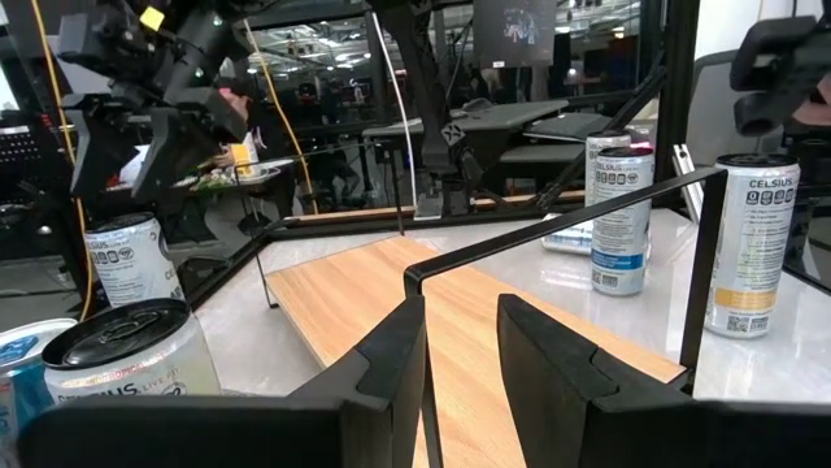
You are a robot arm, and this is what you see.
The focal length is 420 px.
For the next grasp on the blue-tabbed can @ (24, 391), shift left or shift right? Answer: I'd say left.
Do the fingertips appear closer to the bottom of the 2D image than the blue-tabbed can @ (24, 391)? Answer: No.
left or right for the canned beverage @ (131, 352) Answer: Left, I think.
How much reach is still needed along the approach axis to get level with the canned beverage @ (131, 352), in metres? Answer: Approx. 0.039 metres.
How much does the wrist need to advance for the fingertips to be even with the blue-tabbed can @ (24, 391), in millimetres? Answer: Estimated 69 millimetres.
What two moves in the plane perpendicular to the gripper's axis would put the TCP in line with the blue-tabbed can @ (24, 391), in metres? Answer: The gripper should go 0.204 metres to the left and 0.085 metres down.
